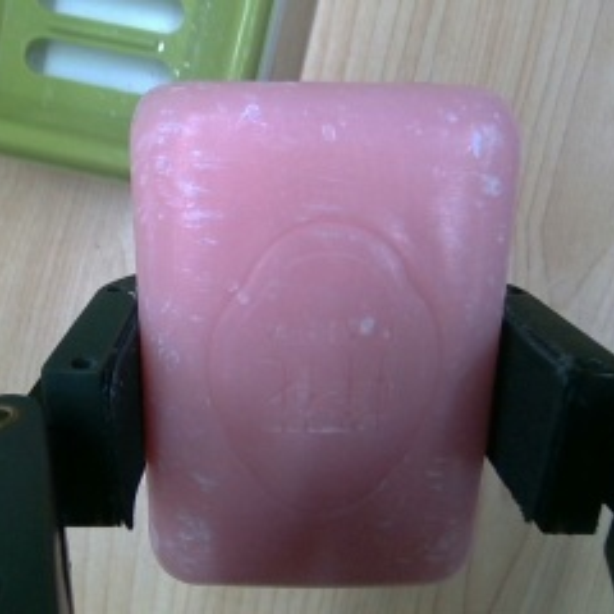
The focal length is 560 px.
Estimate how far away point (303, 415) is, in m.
0.08
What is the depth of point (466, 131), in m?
0.07
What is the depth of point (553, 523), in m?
0.07
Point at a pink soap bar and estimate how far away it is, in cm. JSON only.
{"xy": [323, 193], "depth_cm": 7.3}
